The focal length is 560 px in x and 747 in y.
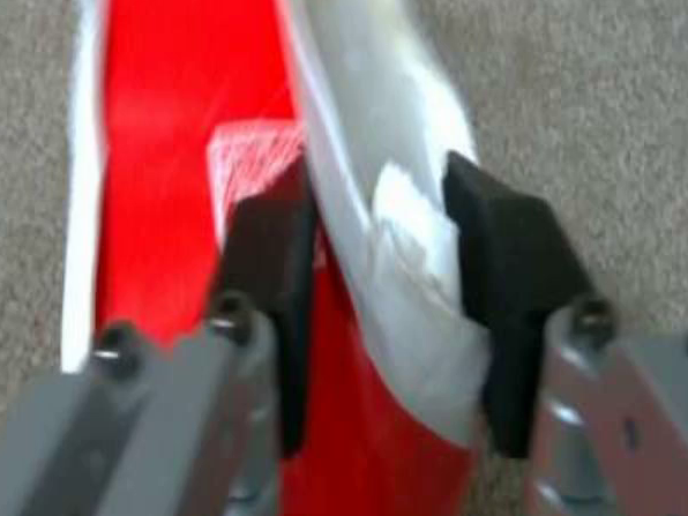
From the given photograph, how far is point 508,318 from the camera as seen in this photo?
0.091 meters

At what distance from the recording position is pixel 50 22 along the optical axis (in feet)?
0.529

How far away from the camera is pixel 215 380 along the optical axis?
0.237 ft

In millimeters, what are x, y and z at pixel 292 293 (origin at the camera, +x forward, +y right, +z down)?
(89, -8, 4)

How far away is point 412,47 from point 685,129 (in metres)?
0.084

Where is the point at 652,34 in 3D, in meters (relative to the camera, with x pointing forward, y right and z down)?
(0.168, 0.094, -0.051)

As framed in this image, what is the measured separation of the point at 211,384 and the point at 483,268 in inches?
2.14

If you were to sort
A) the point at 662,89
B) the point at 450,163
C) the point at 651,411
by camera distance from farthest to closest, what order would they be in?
the point at 662,89 > the point at 450,163 > the point at 651,411

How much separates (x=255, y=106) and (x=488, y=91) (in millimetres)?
70

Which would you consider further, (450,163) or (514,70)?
(514,70)

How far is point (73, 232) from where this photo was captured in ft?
0.462

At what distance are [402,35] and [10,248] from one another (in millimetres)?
112

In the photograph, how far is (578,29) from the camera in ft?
0.553

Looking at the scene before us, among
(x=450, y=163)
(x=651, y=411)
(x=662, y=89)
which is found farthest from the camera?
(x=662, y=89)

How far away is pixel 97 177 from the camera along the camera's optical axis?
0.140 m

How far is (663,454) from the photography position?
6.7cm

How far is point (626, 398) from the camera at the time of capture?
7.4cm

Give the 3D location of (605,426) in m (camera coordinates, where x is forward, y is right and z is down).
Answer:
(0.078, 0.036, 0.017)

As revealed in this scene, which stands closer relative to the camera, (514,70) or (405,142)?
(405,142)

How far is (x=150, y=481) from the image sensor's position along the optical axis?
0.201 feet

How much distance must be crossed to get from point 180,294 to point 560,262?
82 mm

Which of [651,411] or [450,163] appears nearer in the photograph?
[651,411]

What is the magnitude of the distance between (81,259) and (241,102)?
4.9cm
